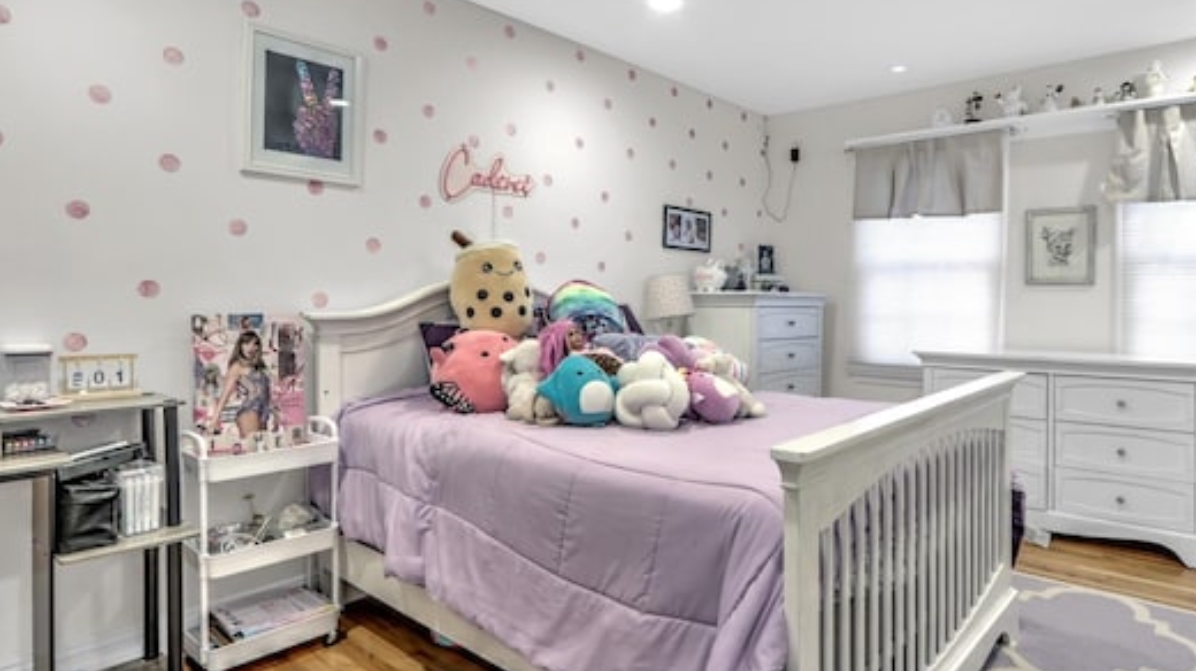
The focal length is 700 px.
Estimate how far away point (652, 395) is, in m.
2.160
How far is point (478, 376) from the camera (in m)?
2.432
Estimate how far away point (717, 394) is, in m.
2.254
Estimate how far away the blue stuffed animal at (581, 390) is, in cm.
218.6
